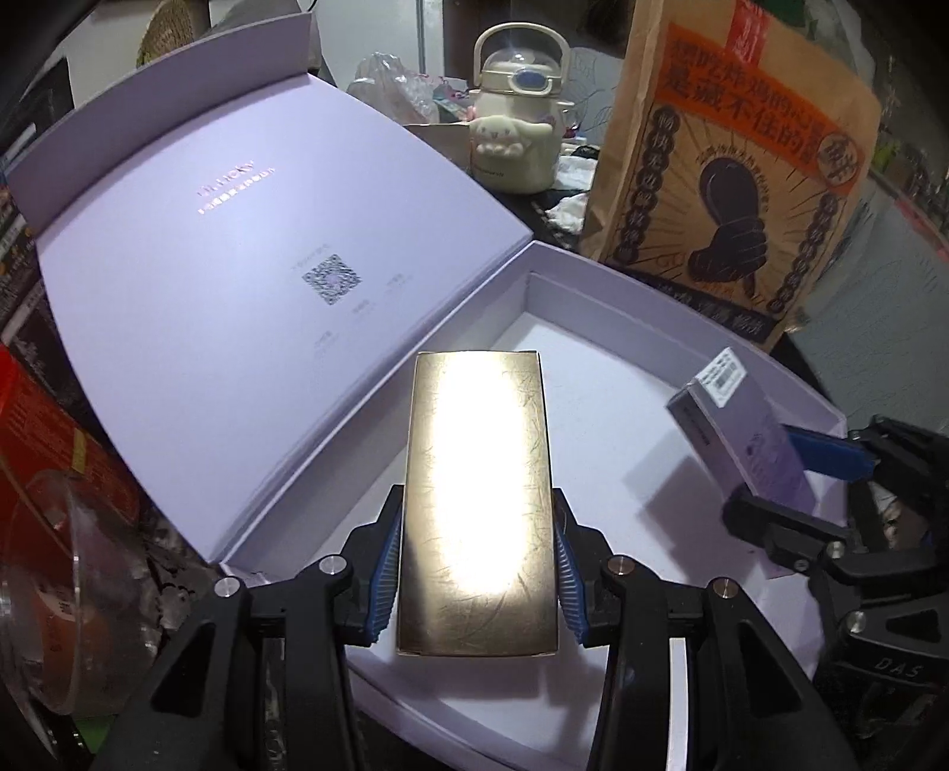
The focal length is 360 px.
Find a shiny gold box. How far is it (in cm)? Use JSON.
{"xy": [475, 571], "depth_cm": 9.3}
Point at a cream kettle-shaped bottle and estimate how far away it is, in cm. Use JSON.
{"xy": [515, 127], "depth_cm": 26.0}
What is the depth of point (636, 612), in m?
0.06
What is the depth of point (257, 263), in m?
0.12
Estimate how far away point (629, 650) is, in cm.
5.1
